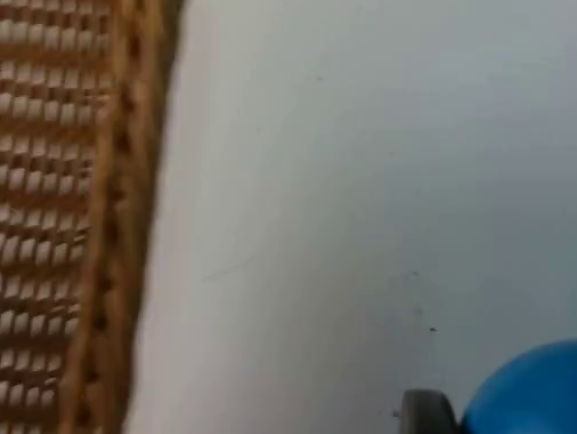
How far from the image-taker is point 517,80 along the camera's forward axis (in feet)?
1.305

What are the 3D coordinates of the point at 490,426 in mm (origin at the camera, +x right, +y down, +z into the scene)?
(31, 32, 103)

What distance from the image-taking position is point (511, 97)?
395 mm

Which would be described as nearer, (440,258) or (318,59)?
(440,258)

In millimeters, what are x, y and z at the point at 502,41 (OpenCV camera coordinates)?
(123, -101, 406)

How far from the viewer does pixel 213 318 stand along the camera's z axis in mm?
376

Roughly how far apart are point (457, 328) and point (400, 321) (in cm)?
3.0

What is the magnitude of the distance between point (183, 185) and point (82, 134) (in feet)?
0.197

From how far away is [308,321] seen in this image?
1.219 feet

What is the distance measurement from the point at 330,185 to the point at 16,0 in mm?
192

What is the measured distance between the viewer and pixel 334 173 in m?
0.394

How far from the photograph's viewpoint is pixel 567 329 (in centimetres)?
35.6

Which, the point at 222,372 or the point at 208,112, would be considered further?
the point at 208,112

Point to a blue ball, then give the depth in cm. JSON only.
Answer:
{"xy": [575, 424], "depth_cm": 9.5}

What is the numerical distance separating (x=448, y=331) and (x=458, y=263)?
0.038m

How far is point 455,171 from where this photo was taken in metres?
0.386

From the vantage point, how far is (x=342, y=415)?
35.6 cm
